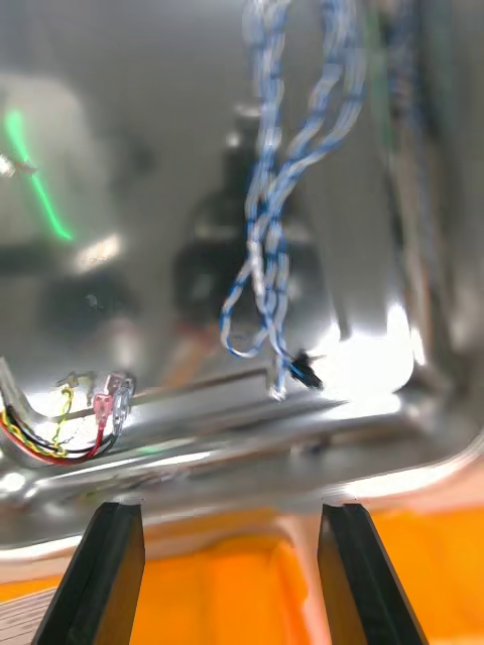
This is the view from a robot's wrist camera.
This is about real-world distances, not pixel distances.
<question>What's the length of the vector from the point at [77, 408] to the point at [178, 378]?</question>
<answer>Around 5.2 centimeters.</answer>
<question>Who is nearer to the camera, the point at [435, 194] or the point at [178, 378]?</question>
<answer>The point at [435, 194].</answer>
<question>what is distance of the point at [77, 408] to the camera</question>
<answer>Around 18.7 centimeters.</answer>
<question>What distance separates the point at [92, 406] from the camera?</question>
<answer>Around 18.6 centimeters.</answer>
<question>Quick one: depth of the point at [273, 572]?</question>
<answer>Around 20.1 centimeters.</answer>
